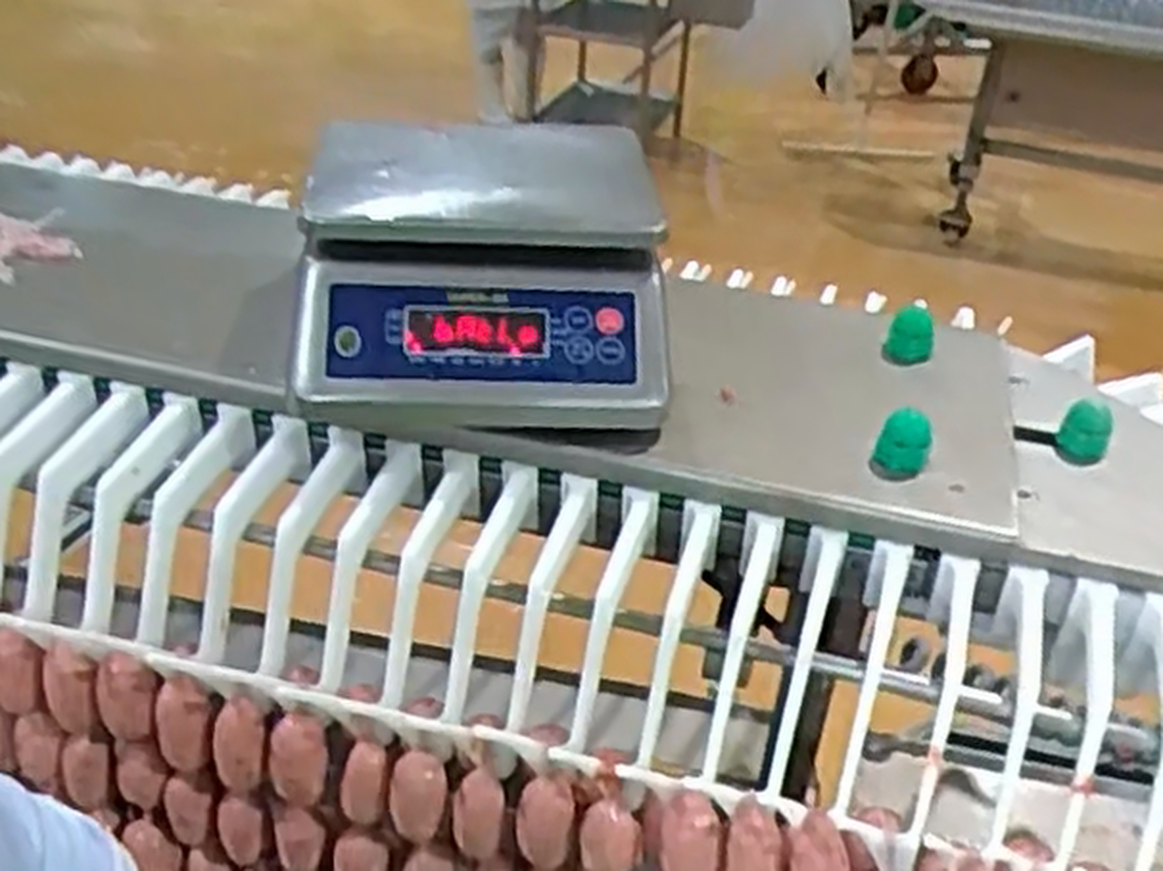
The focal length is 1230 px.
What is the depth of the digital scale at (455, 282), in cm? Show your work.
Opposite edges: (297, 282), (664, 282)
Physical span: about 23.9 cm
Span in pixels = 664 - 297 = 367 px
Distance = focal length * physical span / span in pixels = 1230 * 23.9 / 367 = 80.1 cm
